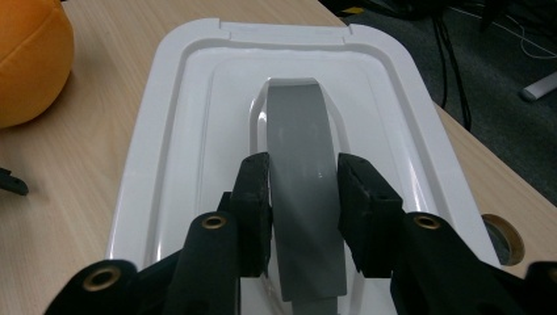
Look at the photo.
**From the camera, how far is the plush toy @ (26,59)? Tell me briefly.**
Around 0.243m.

**Looking at this photo, what's the depth of pixel (334,277)? Tell me briefly.**
It's 0.100m away.

**Could you estimate how far pixel (532,54) is from the camera? Tell me briefly.**
About 1.470m from the camera.

**does pixel (326,246) sit further than 0.05m away from the lens**
yes

**1m: is pixel (541,106) farther than that from the camera?**
yes

